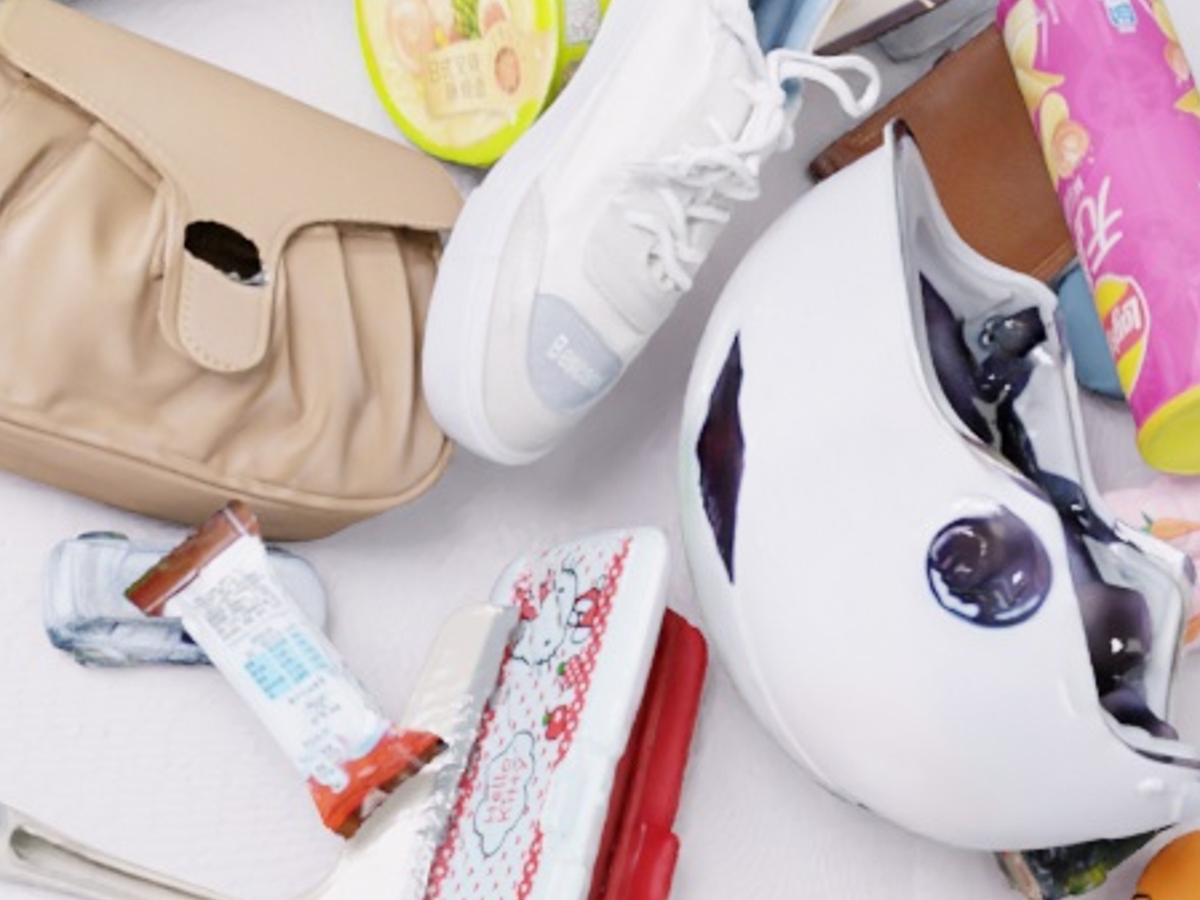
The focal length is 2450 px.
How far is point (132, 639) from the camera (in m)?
0.767
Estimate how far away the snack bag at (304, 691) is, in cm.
75.0
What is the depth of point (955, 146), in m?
1.001
